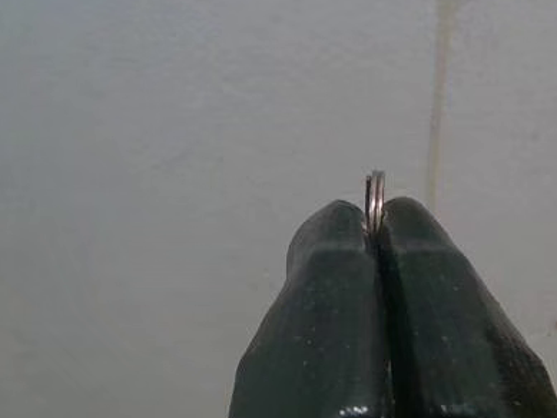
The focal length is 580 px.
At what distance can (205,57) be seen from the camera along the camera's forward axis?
0.459 m

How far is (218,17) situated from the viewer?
1.445ft

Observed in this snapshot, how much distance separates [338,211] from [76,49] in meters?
0.438

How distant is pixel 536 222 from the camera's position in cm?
49.0

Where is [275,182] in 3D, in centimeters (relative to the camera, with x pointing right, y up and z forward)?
(-0.2, 2.3, 50.9)

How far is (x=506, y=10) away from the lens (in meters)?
0.405

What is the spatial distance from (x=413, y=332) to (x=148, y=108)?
1.489 ft

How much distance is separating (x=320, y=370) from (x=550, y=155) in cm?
45.7

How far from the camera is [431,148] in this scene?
1.540ft

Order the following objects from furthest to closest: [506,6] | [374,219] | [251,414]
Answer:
1. [506,6]
2. [374,219]
3. [251,414]

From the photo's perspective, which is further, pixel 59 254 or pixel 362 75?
pixel 59 254

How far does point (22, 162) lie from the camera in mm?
538

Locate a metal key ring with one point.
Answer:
(375, 201)

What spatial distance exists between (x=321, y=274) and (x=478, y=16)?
15.59 inches

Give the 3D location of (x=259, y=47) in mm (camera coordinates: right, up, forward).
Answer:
(-14, 125, 448)

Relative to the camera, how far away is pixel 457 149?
467mm

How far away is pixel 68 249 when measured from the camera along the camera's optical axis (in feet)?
1.915

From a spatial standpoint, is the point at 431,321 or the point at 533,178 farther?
the point at 533,178
